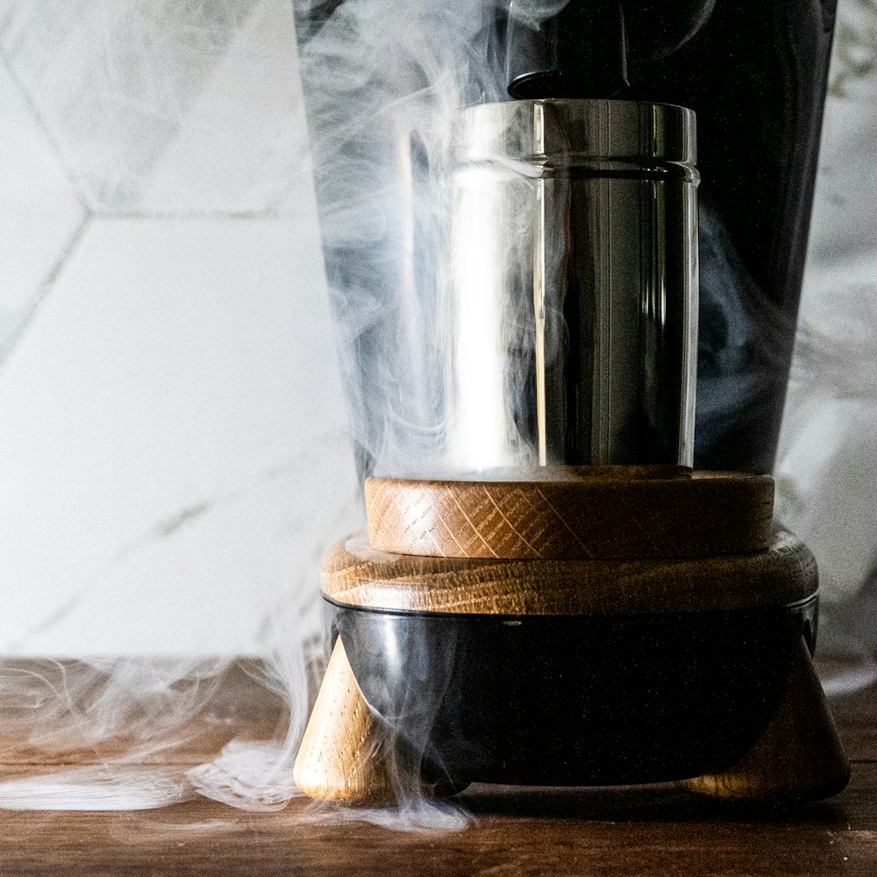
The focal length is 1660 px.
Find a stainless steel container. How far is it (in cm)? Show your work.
Pixel: (573, 284)
Opposite edges: (567, 463), (581, 100)
Span in the image = sqrt((581 - 567)**2 + (463 - 100)**2) = 363 px
Actual span ~ 8.8 cm
Distance from the camera = focal length * actual span / span in the image = 1660 * 8.8 / 363 = 40.2 cm
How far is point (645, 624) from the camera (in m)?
0.37
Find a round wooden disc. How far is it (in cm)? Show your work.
Pixel: (568, 582)
Opposite edges: (323, 582), (814, 579)
Span in the image = sqrt((814 - 323)**2 + (582 - 579)**2) = 491 px
Actual span ~ 11.1 cm
Distance from the camera = focal length * actual span / span in the image = 1660 * 11.1 / 491 = 37.5 cm
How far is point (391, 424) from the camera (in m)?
0.52
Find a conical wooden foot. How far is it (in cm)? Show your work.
Pixel: (787, 750)
Opposite edges: (745, 799), (826, 704)
Span in the image = sqrt((826 - 745)**2 + (799 - 704)**2) = 125 px
Actual span ~ 2.9 cm
Distance from the camera = focal length * actual span / span in the image = 1660 * 2.9 / 125 = 38.5 cm
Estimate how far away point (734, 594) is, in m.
0.37
